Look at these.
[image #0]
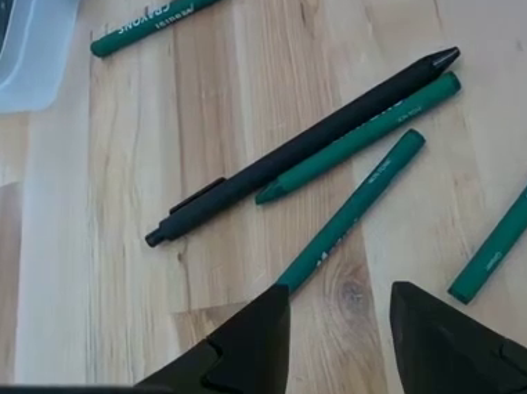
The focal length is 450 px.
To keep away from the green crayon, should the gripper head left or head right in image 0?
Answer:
left
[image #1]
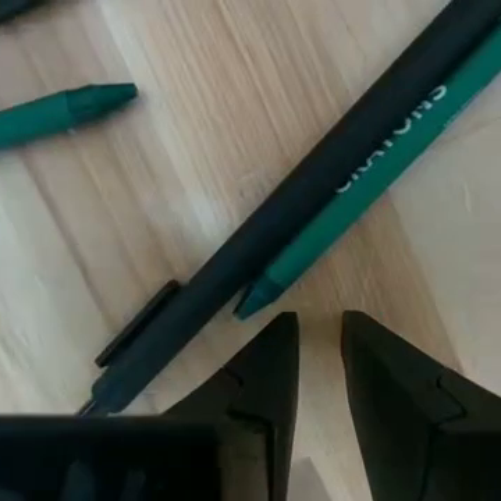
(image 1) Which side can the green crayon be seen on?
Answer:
left
